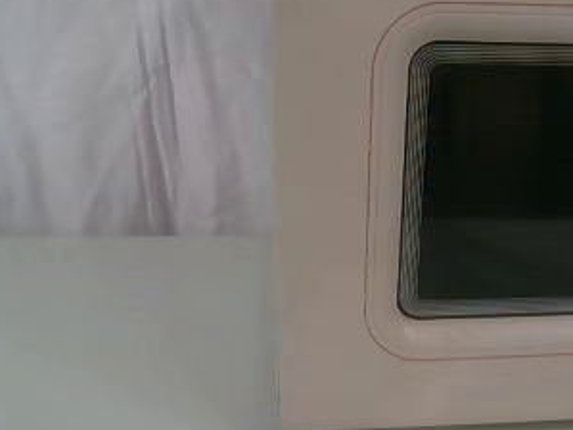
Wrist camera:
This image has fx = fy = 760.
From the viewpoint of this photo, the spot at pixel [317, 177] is thirty-two centimetres away.
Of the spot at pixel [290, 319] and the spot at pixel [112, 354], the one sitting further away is the spot at pixel [112, 354].
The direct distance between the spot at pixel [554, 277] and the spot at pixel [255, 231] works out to forty-one centimetres.
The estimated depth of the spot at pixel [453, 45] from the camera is thirty centimetres.
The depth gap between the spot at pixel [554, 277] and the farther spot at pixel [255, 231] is thirty-eight centimetres.
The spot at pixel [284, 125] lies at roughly thirty-one centimetres from the camera.
